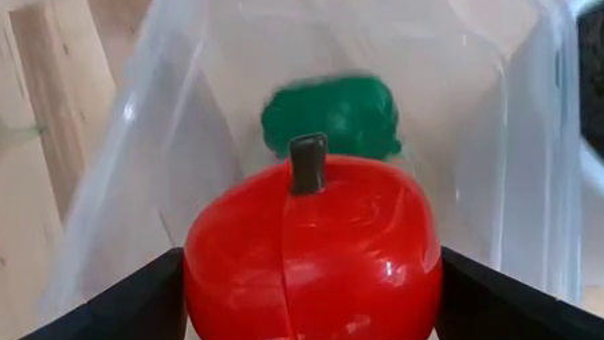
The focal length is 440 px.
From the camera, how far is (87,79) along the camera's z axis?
0.722 feet

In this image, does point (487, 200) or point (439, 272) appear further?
point (487, 200)

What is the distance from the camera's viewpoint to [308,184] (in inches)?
3.42

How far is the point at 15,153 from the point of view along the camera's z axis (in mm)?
204

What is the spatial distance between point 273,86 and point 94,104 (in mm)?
91

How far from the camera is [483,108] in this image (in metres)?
0.21

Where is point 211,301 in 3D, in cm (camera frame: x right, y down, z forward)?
(-1.8, 2.5, 8.2)

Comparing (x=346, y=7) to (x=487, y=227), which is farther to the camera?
(x=346, y=7)

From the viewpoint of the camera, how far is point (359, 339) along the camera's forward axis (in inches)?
3.09

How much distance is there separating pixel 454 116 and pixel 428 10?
0.206ft

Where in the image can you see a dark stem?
(308, 165)

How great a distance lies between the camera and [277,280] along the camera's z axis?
0.08m

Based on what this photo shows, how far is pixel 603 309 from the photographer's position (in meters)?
0.18

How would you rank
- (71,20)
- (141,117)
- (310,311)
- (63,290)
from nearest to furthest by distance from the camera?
1. (310,311)
2. (63,290)
3. (141,117)
4. (71,20)

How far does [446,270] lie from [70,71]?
0.21 m

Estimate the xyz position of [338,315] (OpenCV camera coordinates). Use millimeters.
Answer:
(7, 26, 77)

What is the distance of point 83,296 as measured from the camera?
0.590 ft

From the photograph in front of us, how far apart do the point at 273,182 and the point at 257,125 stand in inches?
4.76

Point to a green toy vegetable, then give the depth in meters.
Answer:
(330, 113), 0.168 meters
